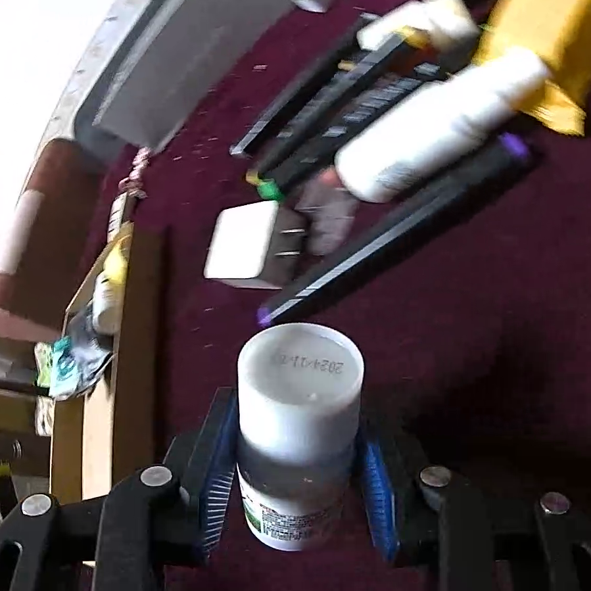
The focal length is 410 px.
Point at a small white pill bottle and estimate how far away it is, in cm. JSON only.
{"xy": [296, 433], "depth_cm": 8.6}
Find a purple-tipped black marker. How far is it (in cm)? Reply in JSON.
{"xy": [398, 236], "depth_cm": 15.8}
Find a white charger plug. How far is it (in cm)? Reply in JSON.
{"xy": [244, 244], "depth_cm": 22.0}
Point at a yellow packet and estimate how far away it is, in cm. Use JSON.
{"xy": [570, 25], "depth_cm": 9.8}
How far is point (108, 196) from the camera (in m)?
0.642
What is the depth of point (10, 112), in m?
1.451
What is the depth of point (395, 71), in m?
0.167
